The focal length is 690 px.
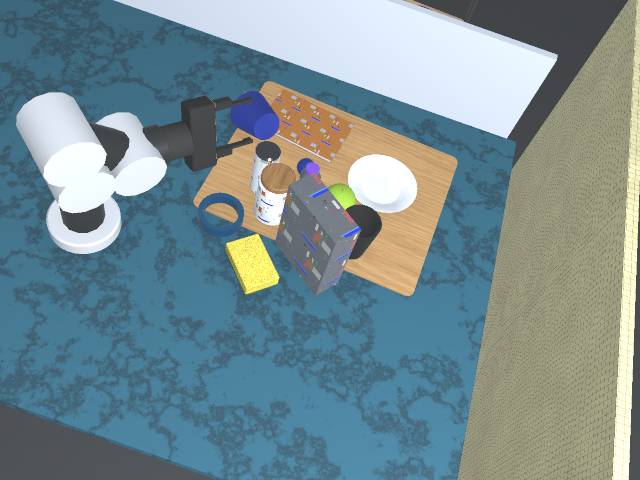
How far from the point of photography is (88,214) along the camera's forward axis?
132.5 cm

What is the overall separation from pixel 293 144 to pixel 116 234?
1.529ft

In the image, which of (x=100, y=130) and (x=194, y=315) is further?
(x=194, y=315)

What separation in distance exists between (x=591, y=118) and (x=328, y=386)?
73.6cm

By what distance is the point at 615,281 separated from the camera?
3.293 feet

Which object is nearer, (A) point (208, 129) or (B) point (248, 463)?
(B) point (248, 463)

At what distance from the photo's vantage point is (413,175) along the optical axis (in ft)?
5.302

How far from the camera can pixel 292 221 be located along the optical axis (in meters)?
1.359

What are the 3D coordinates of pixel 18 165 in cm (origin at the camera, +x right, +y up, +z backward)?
(-63.9, 15.8, -146.5)

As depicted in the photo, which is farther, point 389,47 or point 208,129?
point 389,47

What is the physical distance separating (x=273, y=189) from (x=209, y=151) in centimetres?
15.5

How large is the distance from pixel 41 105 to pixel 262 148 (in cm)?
44.9

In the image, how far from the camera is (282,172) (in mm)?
1411

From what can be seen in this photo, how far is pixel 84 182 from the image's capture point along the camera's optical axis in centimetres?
121.0

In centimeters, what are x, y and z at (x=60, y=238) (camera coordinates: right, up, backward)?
(-50.9, 0.3, -135.6)

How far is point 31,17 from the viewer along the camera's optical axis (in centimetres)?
168.6

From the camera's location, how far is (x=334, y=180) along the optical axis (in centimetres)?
159.3
